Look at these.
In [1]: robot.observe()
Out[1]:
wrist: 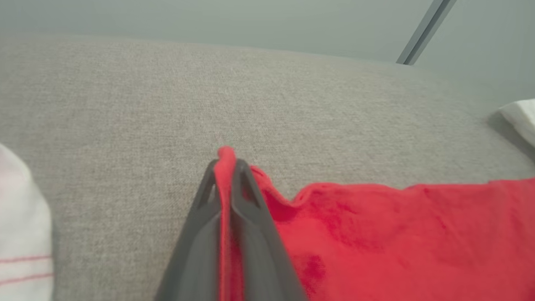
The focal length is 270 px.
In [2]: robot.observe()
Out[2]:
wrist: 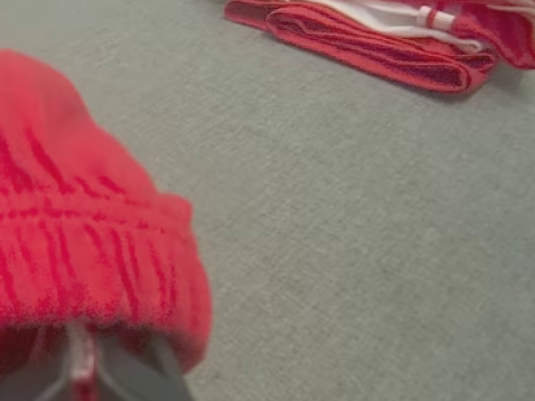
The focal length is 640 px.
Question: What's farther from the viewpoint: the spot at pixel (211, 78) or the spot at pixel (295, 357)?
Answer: the spot at pixel (211, 78)

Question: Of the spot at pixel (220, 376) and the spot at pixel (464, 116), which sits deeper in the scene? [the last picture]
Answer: the spot at pixel (464, 116)

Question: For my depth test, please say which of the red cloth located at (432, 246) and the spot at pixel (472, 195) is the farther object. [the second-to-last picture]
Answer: the spot at pixel (472, 195)

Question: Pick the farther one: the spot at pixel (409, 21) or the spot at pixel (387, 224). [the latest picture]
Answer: the spot at pixel (409, 21)

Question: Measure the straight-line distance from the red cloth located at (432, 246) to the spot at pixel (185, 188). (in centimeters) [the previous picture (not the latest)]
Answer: about 10.8 cm

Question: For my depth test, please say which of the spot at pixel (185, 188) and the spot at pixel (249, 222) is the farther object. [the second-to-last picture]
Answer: the spot at pixel (185, 188)

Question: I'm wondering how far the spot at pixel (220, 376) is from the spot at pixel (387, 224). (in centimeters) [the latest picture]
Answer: about 9.4 cm

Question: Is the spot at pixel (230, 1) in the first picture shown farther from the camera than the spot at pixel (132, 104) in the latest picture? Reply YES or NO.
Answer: YES

